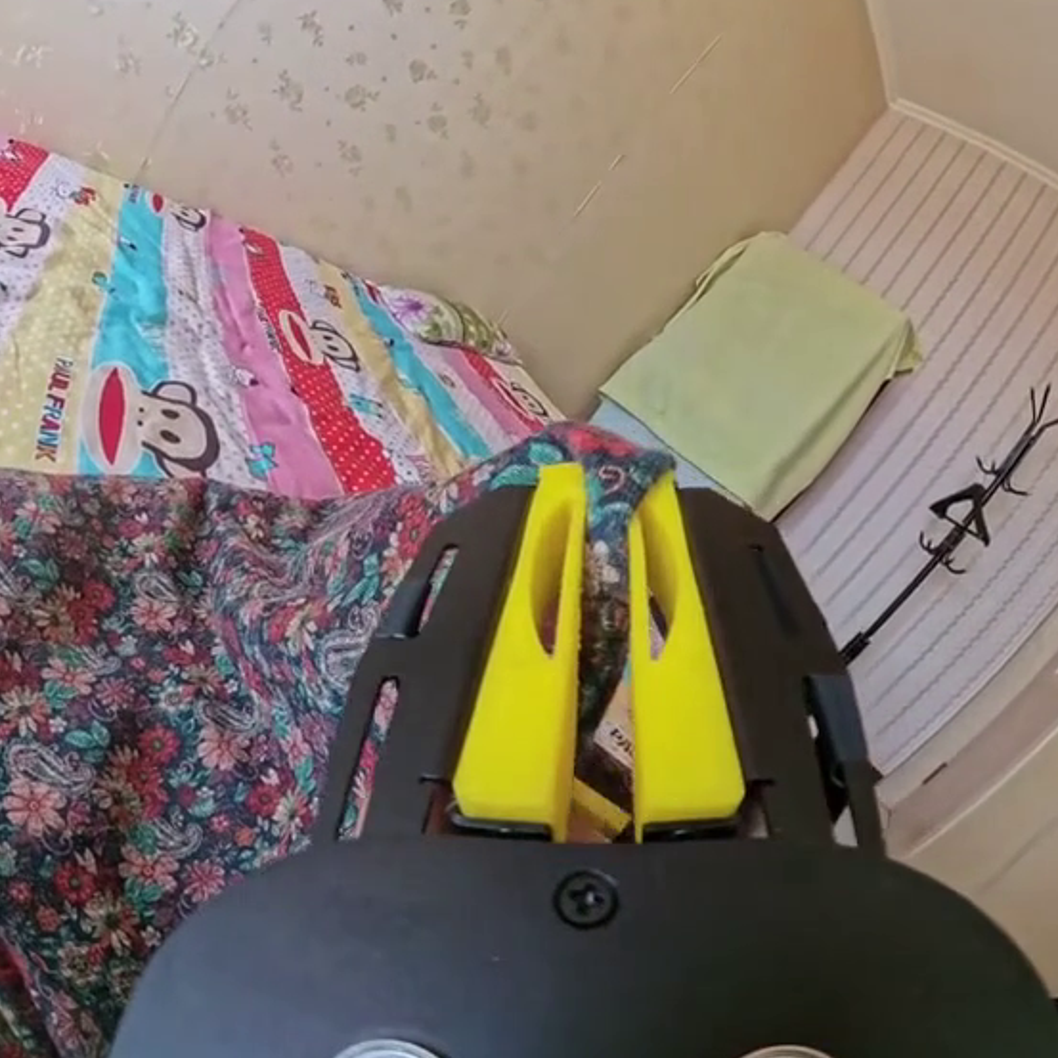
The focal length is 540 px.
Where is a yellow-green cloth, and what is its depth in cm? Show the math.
Position in the image: (773, 356)
Edges: (689, 298), (846, 439)
Apparent size = √((846 − 689)² + (439 − 298)²) = 211 px
Real size ≈ 82.5 cm
Depth = focal length × real size ÷ apparent size = 540 × 82.5 ÷ 211 = 211.1 cm
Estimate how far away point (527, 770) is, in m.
0.065
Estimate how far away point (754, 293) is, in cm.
200.7
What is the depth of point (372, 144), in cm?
106.7
